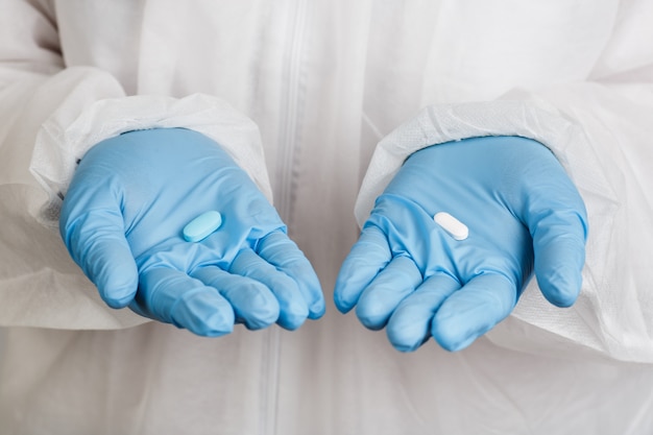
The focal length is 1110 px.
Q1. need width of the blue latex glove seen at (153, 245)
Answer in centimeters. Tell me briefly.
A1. About 8.8 centimetres.

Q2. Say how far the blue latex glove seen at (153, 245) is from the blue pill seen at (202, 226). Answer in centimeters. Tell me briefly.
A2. I get 2.6 centimetres.

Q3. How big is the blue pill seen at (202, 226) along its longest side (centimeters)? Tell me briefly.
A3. It's 2.2 centimetres long.

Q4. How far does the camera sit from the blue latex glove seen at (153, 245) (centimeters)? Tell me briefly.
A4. Somewhere near 55.2 centimetres.

